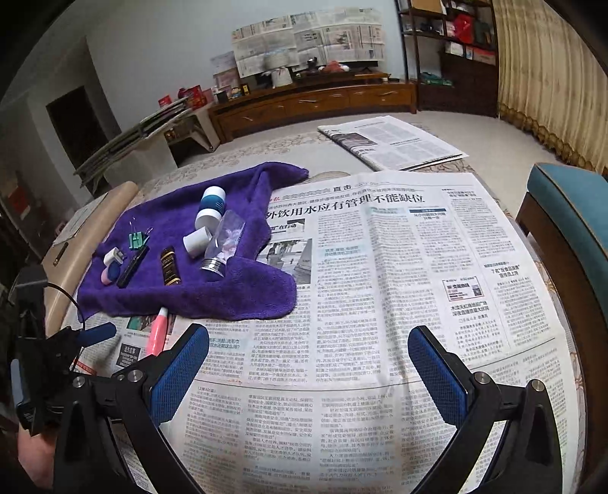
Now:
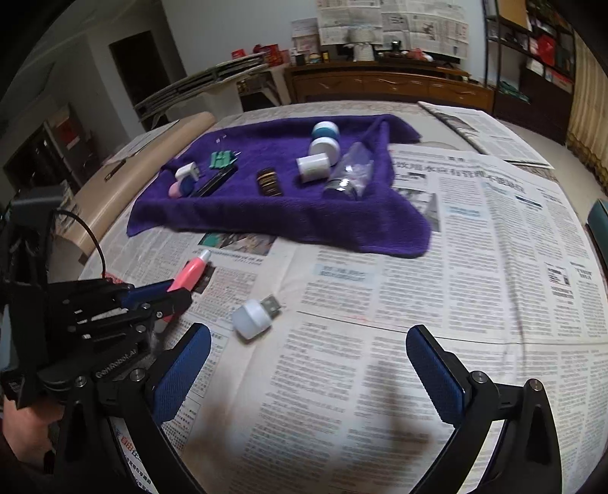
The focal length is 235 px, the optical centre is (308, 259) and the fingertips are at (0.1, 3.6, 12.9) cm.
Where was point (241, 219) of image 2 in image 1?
[148, 305]
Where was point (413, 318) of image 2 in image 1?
[280, 376]
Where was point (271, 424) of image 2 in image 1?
[192, 465]
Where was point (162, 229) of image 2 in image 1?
[102, 315]
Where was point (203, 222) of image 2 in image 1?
[126, 309]
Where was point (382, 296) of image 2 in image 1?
[253, 359]
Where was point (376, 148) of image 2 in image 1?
[248, 210]
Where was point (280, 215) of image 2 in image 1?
[170, 300]
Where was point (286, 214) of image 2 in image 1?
[173, 299]
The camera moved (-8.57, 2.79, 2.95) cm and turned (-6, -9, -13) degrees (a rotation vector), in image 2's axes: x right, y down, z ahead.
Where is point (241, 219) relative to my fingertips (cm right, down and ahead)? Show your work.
In image 1: (148, 305)
Lens distortion: too large to triangulate
Depth ~ 21.4 cm
Right of the camera ~ -6.3 cm
Down from the camera ~ -3.9 cm
From the fingertips = (right, down, depth) - fingertips = (-6.3, -3.9, 21.4) - (0.1, 3.6, 12.9) = (-6.4, -7.5, 8.5) cm
Is that point where the fingertips would close? no
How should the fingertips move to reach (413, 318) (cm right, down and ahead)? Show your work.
In image 1: (280, 376)
Lens distortion: too large to triangulate
Depth ~ 14.8 cm
Right of the camera ~ 7.3 cm
Down from the camera ~ 4.1 cm
From the fingertips = (right, down, depth) - fingertips = (7.3, 4.1, 14.8) - (0.1, 3.6, 12.9) = (7.2, 0.5, 1.9) cm
Is that point where the fingertips would close? no
